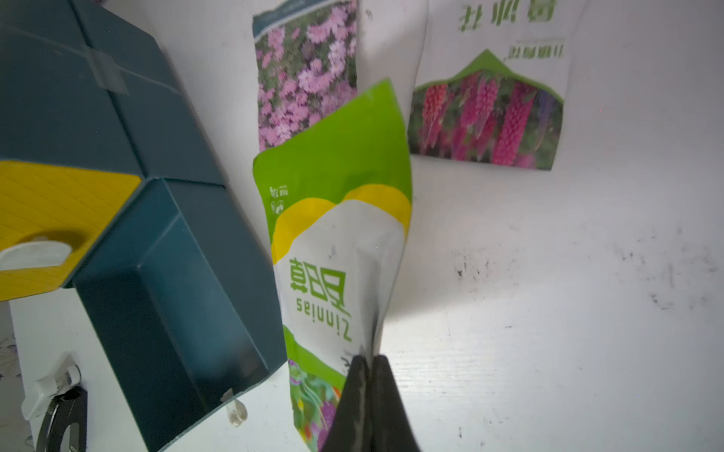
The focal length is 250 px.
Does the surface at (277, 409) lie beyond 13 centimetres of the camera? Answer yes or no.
Yes
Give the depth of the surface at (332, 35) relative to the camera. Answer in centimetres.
I'd say 21.7 centimetres.
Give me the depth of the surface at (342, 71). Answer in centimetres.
The surface at (342, 71) sits about 21.4 centimetres away.
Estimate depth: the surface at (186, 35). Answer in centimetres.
Roughly 28.2 centimetres from the viewpoint.
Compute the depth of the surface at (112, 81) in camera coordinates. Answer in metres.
The surface at (112, 81) sits about 0.213 metres away.
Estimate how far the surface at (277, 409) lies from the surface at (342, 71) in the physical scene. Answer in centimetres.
About 31.0 centimetres, straight-line.
